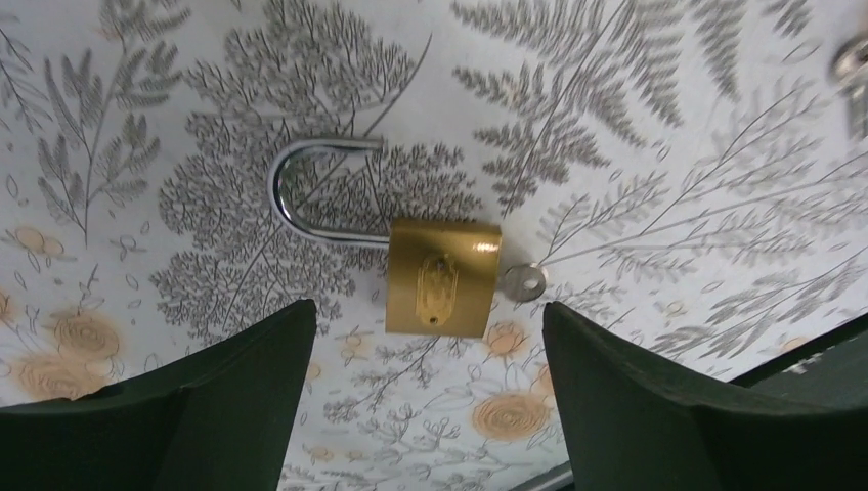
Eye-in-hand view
Question: Should the hand be moved left or right to match up with the small silver key located at (x=844, y=76)?
Answer: right

Question: What is the distance that the fingertips are from the padlock (metres)? Roughly is fine.
Answer: 0.02 m

Question: How far is the small silver key located at (x=844, y=76) in front of your fingers, counting only the gripper's forward direction (metres)? Roughly is fine.
Answer: 0.05 m

